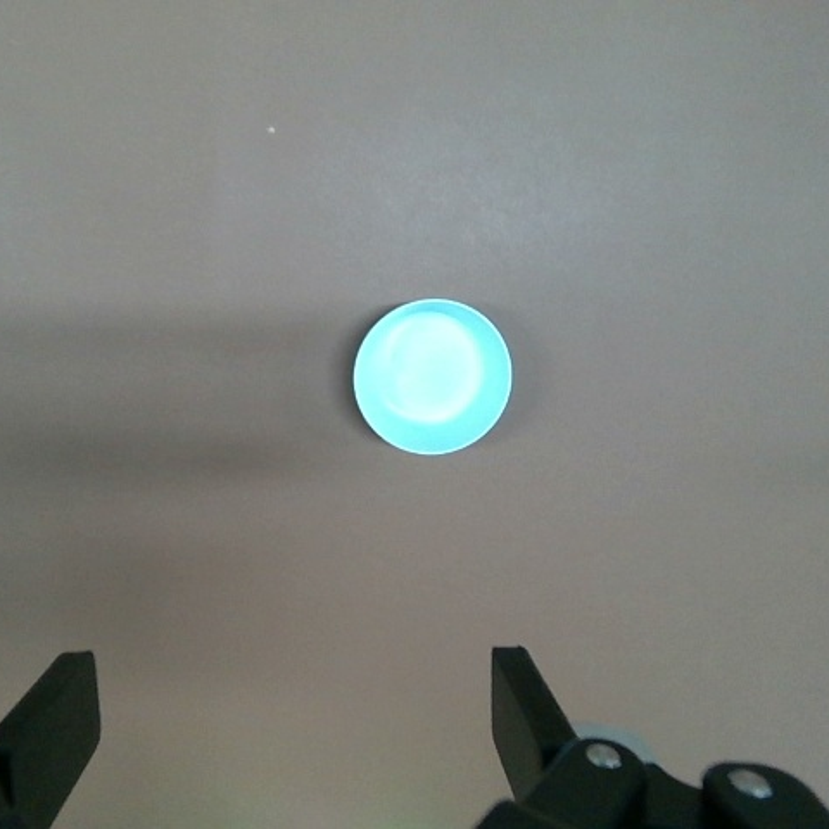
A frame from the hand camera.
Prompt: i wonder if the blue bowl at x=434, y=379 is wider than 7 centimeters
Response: yes

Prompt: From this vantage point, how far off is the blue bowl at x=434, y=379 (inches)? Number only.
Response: 21.3

